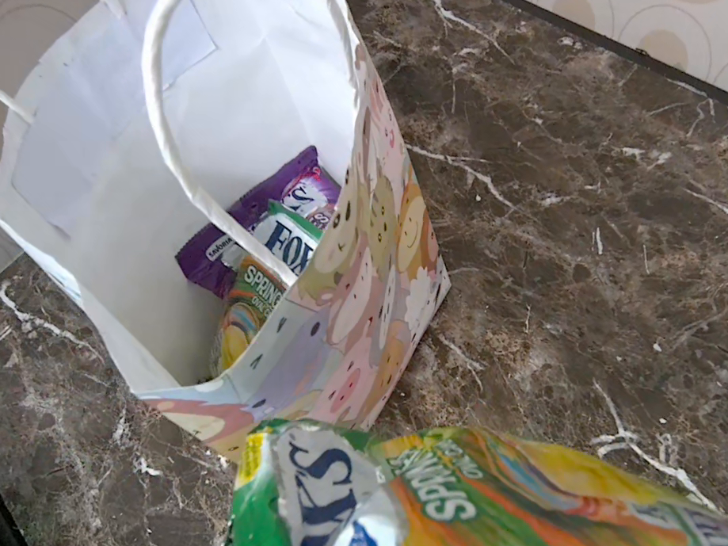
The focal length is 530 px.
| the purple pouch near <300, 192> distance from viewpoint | 422 mm. |
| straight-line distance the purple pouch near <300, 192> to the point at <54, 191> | 174 mm. |
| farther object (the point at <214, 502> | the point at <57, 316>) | The point at <57, 316>. |
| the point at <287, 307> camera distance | 203 mm. |
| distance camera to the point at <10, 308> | 592 mm. |
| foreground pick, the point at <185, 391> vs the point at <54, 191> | The point at <185, 391>. |
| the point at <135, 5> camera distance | 308 mm. |
